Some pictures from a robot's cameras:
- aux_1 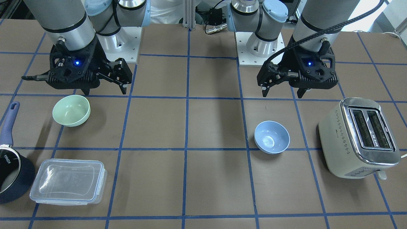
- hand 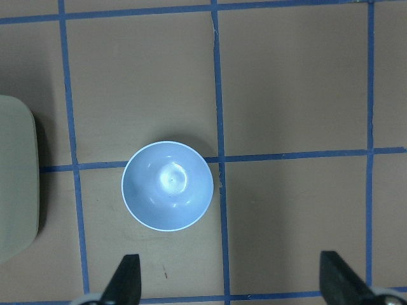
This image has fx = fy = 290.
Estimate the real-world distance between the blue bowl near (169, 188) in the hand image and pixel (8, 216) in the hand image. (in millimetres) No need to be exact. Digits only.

229

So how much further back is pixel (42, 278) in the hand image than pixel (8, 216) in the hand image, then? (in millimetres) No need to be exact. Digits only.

103

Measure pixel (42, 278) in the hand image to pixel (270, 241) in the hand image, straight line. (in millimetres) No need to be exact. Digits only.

394

